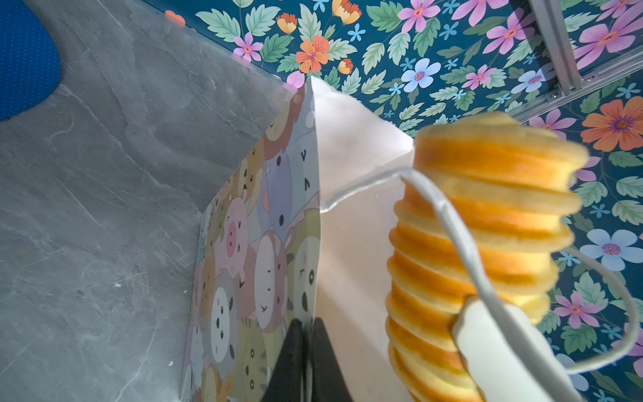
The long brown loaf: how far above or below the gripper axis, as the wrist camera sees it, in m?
0.066 meters up
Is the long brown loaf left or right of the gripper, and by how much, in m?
0.060 meters right
